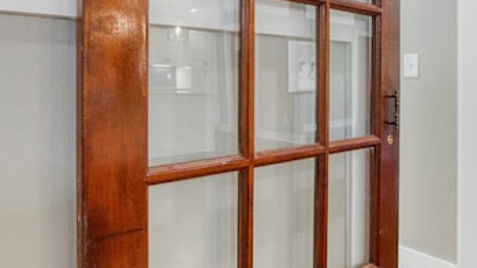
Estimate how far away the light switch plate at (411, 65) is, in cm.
226.6
